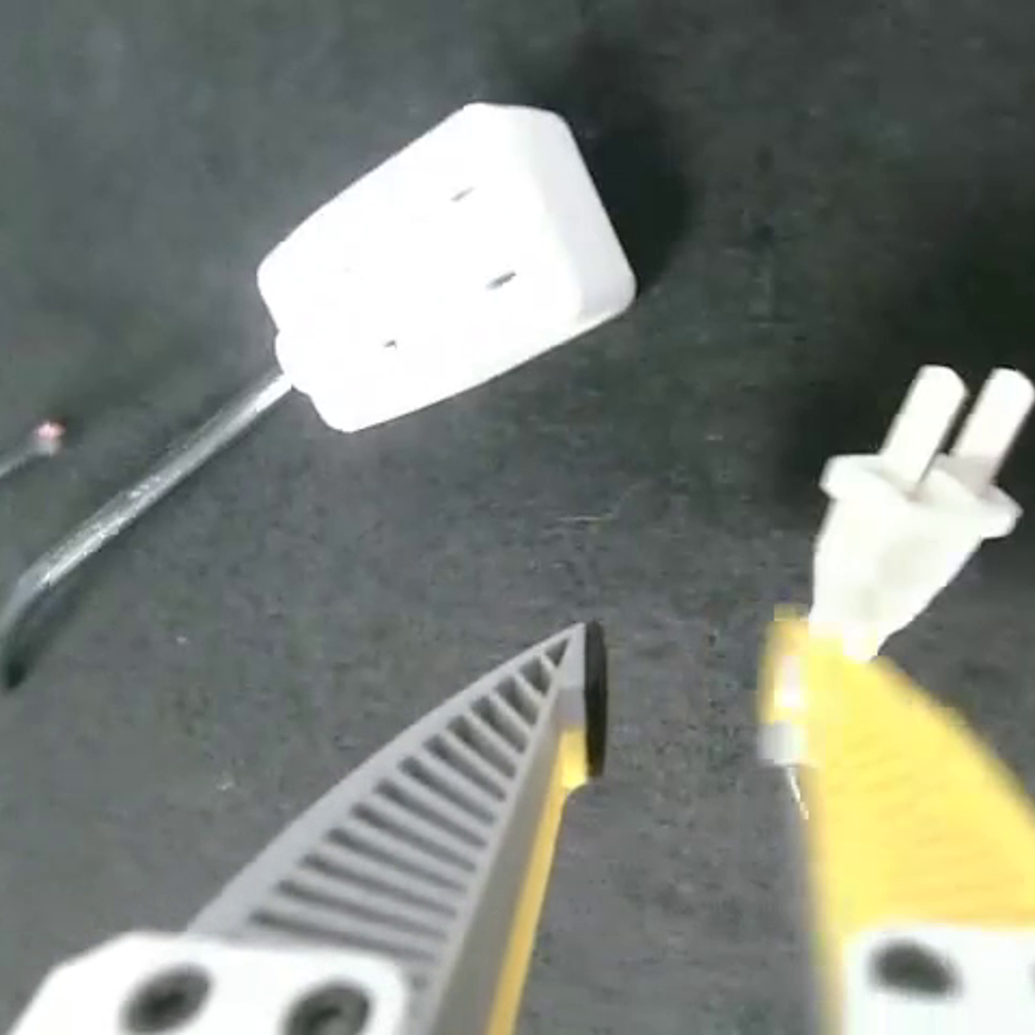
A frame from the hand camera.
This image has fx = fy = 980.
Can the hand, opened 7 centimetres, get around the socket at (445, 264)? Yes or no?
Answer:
Yes.
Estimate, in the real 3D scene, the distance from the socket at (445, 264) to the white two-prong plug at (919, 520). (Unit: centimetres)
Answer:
7.5 centimetres.
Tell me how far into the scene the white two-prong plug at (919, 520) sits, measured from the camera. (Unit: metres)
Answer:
0.129 metres.
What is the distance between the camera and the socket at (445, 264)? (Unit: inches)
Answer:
5.5 inches.
